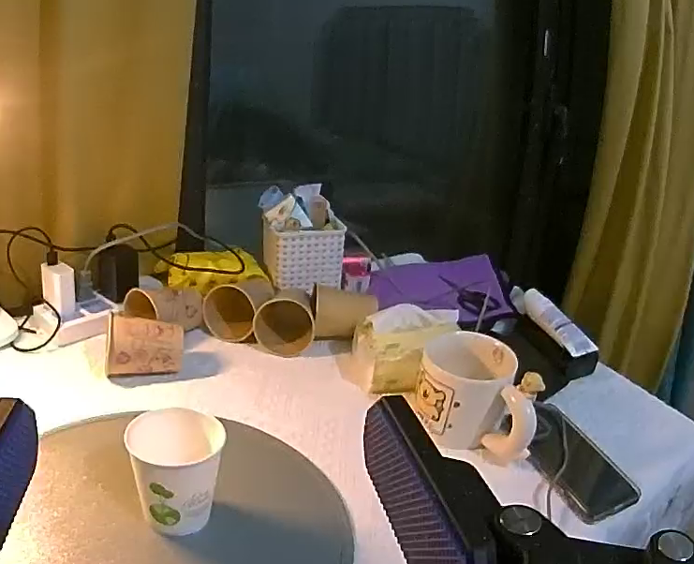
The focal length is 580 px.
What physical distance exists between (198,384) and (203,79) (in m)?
0.39

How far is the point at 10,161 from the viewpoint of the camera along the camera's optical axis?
0.59m

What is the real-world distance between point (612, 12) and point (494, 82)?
34.7 cm

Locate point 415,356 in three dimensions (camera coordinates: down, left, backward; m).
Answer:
(0.080, -0.076, -0.623)

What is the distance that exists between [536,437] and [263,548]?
0.980 feet

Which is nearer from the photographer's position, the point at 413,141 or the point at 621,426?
the point at 621,426

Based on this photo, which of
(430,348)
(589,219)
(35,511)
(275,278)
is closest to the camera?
(35,511)

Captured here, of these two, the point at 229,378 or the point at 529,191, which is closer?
the point at 229,378

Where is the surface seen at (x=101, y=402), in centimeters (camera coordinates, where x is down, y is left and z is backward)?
(12.7, 24.5, -54.2)

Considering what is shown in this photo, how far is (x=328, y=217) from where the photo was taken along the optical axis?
791 millimetres

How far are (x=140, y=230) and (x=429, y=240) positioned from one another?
0.79 metres

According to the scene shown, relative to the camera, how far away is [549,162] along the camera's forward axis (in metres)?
1.23

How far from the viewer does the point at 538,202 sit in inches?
49.94

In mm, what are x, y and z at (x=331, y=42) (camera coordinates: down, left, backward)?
(-424, 14, -972)

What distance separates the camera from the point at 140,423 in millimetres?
400

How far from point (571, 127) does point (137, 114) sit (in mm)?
943

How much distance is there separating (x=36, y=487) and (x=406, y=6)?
104.5 cm

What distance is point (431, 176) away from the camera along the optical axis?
127.1 centimetres

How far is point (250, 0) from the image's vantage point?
2.738 ft

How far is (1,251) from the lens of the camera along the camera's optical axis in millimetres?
619

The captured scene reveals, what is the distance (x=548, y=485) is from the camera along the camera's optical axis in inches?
19.81

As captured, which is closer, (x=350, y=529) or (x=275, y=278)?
(x=350, y=529)

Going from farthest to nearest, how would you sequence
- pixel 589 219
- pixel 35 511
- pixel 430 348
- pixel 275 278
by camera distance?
pixel 589 219 → pixel 275 278 → pixel 430 348 → pixel 35 511
